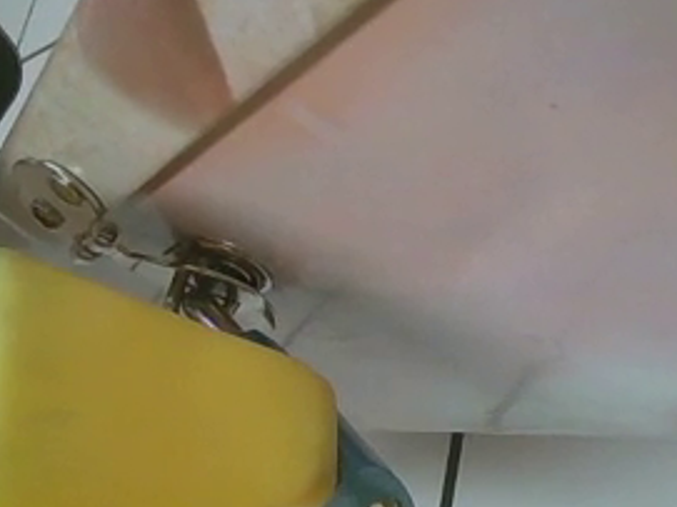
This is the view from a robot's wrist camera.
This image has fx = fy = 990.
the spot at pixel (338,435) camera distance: 0.11m
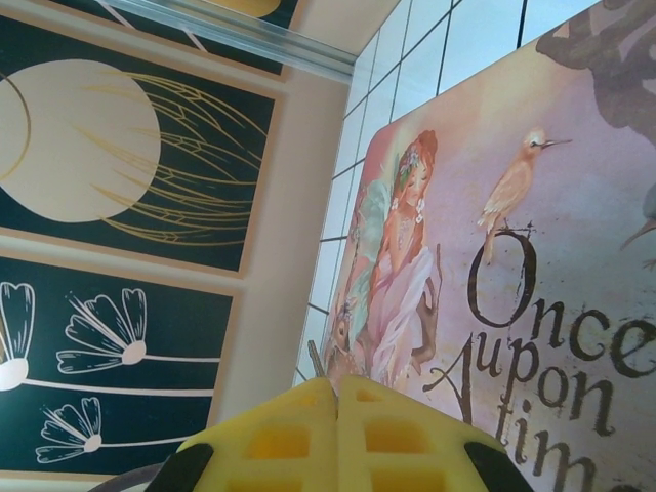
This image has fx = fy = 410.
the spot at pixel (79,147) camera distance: 0.62m
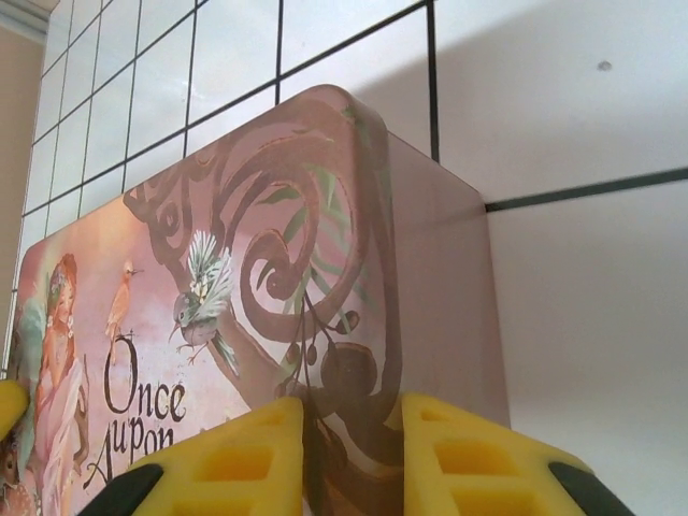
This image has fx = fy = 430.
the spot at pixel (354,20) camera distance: 0.22m
